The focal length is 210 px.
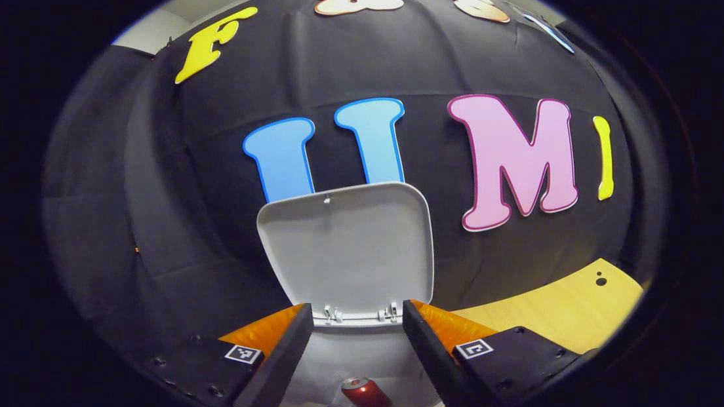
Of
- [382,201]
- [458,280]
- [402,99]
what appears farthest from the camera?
[458,280]

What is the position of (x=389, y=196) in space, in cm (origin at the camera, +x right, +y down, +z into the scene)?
(2.7, -0.7, 20.4)

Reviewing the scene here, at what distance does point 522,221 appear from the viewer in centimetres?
37.9

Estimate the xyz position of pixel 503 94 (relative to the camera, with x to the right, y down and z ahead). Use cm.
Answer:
(30.3, -26.2, 30.9)

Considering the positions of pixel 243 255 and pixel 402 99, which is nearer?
pixel 402 99

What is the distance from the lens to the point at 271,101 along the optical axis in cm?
36.8

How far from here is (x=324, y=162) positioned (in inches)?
15.35

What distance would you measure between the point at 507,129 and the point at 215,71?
0.737m

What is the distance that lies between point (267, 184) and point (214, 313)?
20.04 inches

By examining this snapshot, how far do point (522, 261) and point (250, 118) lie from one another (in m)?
0.768

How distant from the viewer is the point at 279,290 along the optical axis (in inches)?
20.02

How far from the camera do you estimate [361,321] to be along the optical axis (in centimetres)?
25.7

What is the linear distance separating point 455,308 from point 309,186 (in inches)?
21.26

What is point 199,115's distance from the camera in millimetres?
386

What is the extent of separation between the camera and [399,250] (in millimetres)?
224

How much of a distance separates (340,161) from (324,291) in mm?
259

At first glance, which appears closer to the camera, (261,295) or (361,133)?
(361,133)

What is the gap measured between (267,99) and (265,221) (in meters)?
0.326

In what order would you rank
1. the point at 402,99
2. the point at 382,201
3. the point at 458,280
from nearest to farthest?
the point at 382,201
the point at 402,99
the point at 458,280

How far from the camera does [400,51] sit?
315 mm

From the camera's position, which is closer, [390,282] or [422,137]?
[390,282]

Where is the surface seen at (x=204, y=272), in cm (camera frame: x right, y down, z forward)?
(-46.9, 23.6, 46.3)

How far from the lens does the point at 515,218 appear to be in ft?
1.241
